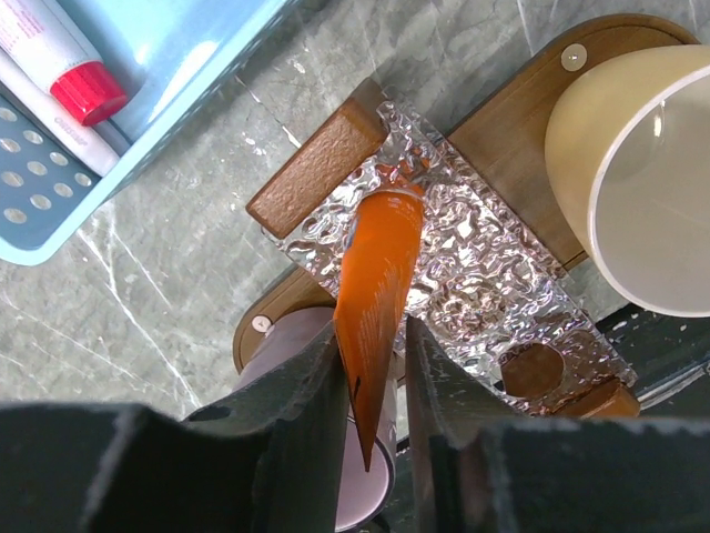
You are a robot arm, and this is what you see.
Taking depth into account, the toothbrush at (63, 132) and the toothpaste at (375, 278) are 21.0 cm apart.
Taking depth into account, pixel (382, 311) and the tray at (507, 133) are 14.2 cm apart.
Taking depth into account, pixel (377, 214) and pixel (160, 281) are 20.2 cm apart.
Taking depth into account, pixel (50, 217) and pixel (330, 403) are 21.4 cm apart.
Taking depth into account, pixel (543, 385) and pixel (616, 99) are 13.6 cm apart.
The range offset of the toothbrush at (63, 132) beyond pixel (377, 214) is 8.7 cm.
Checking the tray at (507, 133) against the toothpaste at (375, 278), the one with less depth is the toothpaste.
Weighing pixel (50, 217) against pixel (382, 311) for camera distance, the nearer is pixel (382, 311).
